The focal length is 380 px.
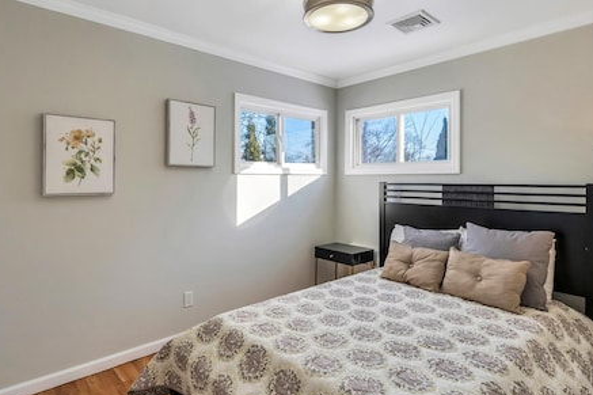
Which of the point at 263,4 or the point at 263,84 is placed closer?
the point at 263,4

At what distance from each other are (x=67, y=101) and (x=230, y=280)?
1877mm

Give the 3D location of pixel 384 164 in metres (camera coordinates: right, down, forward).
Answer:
(0.89, -0.34, 3.84)

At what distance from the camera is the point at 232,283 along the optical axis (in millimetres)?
3364

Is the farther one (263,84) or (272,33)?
(263,84)

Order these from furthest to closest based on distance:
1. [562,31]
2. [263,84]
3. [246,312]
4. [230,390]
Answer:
[263,84], [562,31], [246,312], [230,390]

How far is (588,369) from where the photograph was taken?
2.19 meters

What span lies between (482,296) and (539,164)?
3.78 feet

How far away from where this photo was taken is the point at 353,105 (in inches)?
160

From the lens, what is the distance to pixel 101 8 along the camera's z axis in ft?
8.02

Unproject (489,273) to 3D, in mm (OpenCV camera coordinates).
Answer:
(1195, 468, 2411)

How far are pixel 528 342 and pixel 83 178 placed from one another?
2.72m

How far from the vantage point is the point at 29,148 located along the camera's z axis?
2.26 meters

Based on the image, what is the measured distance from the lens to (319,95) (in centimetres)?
405

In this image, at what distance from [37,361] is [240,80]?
2.54 metres

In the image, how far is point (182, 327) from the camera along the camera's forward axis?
307 centimetres

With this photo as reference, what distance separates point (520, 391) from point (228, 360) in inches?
50.0

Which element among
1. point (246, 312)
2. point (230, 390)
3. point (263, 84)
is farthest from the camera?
point (263, 84)

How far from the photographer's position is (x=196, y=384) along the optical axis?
1917 millimetres

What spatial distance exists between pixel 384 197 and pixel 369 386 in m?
2.34

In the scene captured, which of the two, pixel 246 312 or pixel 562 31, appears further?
pixel 562 31

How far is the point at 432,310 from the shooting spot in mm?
2292

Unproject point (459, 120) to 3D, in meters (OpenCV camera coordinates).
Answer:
(1.38, -0.66, 3.22)
